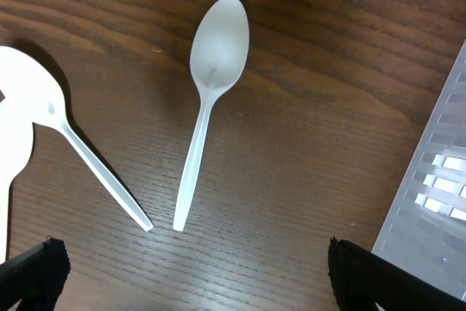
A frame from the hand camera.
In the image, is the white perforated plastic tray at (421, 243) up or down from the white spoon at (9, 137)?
Down

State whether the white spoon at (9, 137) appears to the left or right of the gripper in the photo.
Left

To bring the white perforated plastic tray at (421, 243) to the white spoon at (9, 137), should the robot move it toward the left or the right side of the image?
Left

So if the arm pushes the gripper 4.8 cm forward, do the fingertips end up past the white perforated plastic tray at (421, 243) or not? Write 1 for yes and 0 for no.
0

